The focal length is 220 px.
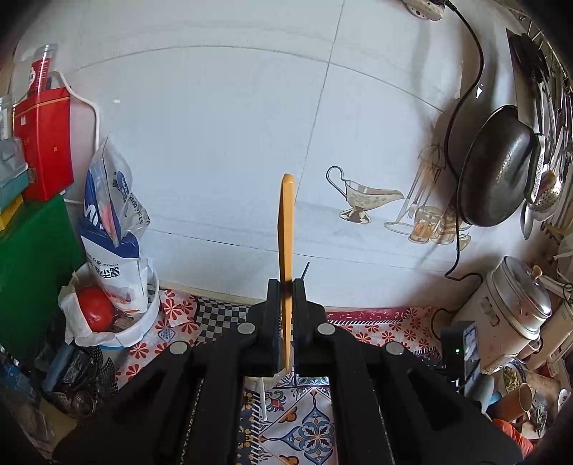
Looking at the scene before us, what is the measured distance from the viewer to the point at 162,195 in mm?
305

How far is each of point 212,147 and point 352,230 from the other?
9.74 inches

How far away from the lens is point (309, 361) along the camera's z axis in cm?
6.8

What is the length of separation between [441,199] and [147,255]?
1.833 feet

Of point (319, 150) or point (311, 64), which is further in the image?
point (319, 150)

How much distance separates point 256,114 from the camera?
0.249 m

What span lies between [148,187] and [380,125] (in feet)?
1.173

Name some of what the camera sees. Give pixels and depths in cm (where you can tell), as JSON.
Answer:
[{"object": "green box", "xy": [32, 268]}, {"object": "flat orange stick", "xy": [286, 222], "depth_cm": 10.4}, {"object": "red box", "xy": [43, 142]}, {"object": "black wok", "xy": [497, 171]}, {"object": "white stick", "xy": [263, 400], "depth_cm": 28.0}, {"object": "rice cooker", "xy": [508, 304]}]

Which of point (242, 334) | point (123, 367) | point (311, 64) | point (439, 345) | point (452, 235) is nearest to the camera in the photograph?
point (242, 334)

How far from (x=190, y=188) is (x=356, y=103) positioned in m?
0.262

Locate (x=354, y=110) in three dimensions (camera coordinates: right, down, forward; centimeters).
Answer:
(8.8, -15.5, 24.7)

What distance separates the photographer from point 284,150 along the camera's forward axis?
27.7 centimetres

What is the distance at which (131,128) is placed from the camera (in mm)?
241

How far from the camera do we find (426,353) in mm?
408

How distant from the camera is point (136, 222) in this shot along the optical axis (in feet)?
0.773

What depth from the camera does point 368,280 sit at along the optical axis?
1.360ft

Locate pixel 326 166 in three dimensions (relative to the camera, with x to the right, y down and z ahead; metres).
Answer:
(0.055, -0.087, 0.291)

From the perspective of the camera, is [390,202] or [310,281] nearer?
[390,202]
